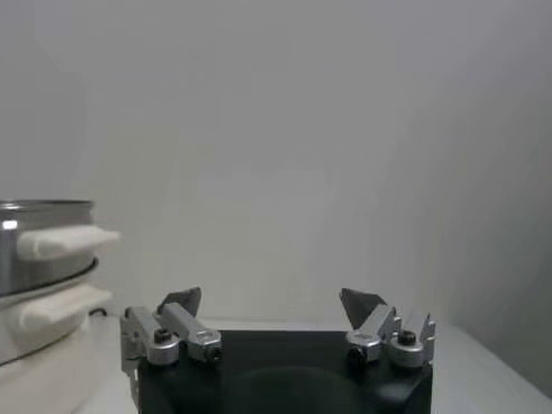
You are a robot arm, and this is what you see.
Q: i need the depth for the spot at <467, 29>
Use millimetres.
A: 594 millimetres
Q: Which is further into the scene, the spot at <497, 376> or the spot at <159, 218>?
A: The spot at <159, 218>
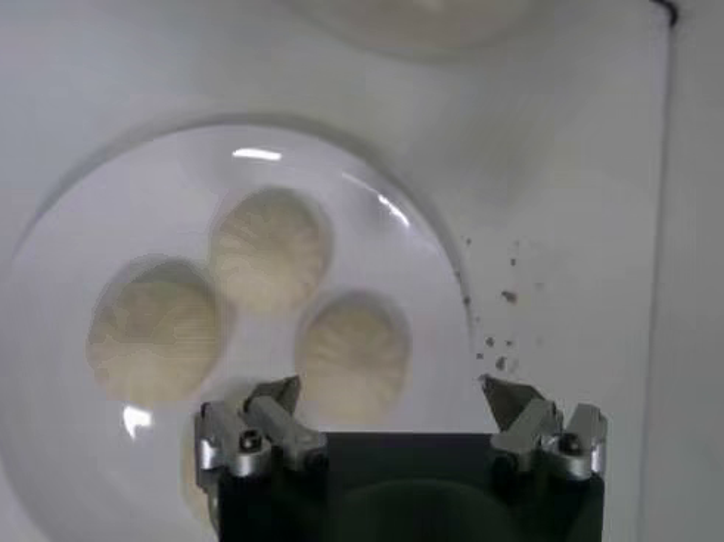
Q: i need the depth for the spot at <366, 148>
Use millimetres.
A: 369 millimetres
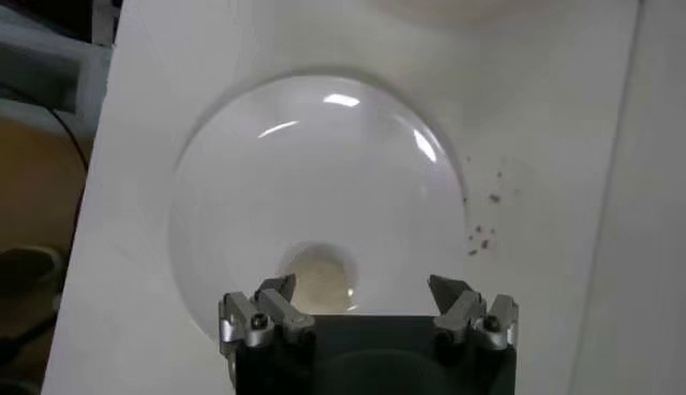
Q: i need the depth for the plate located at <247, 193>
Use millimetres.
A: 375 millimetres
